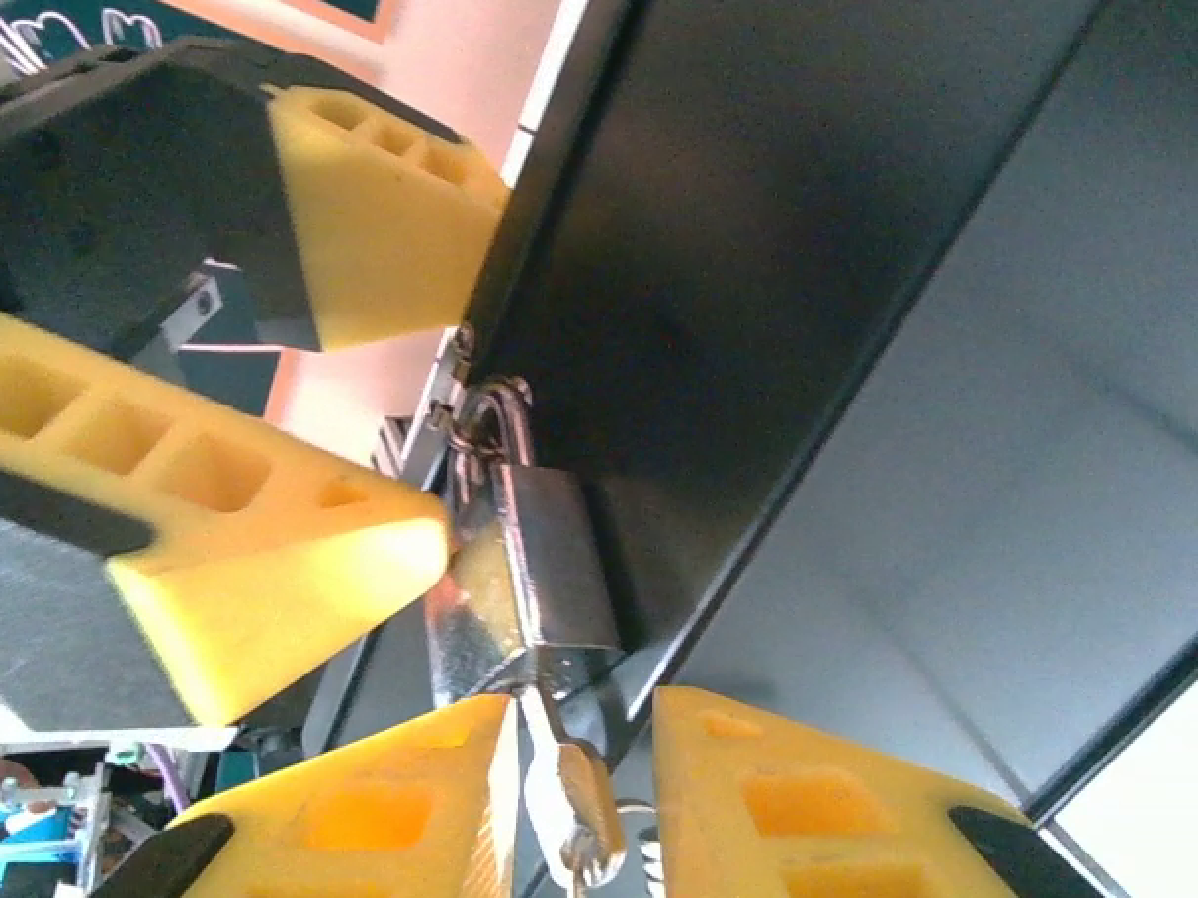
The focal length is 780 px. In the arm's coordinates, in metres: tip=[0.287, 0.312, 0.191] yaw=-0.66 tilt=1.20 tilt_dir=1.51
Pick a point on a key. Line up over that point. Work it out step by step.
Key: at (578, 802)
Spot straight below the gripper: (582, 731)
Error right in the image ≈ 0.003 m
Error up in the image ≈ -0.008 m
Image right, in the arm's axes = (cos(yaw), sin(yaw)) = (cos(-0.66), sin(-0.66)) = (0.790, -0.613)
Image up, in the arm's axes = (-sin(yaw), cos(yaw)) = (0.613, 0.790)
Move = error right × image right + error up × image up = 0.003 × (0.790, -0.613) + (-0.008) × (0.613, 0.790) = (-0.003, -0.008) m
Target = tip + move = (0.287, 0.312) + (-0.003, -0.008) = (0.284, 0.304) m
Length of the move = √((-0.003)² + (-0.008)²) = 0.009 m
Lined up before moving (within 0.02 m)? 0.009 < 0.02, so yes
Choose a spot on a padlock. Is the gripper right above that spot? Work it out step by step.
Padlock: at (536, 564)
Spot straight below the gripper: (582, 731)
Error right in the image ≈ 0.000 m
Error up in the image ≈ 0.019 m
Image right, in the arm's axes = (cos(yaw), sin(yaw)) = (cos(-0.66), sin(-0.66)) = (0.790, -0.613)
Image up, in the arm's axes = (-sin(yaw), cos(yaw)) = (0.613, 0.790)
Move = error right × image right + error up × image up = 0.000 × (0.790, -0.613) + 0.019 × (0.613, 0.790) = (0.012, 0.015) m
Target = tip + move = (0.287, 0.312) + (0.012, 0.015) = (0.299, 0.327) m
Length of the move = √(0.012² + 0.015²) = 0.019 m
Lined up (within 0.02 m)? 0.019 < 0.02, so yes
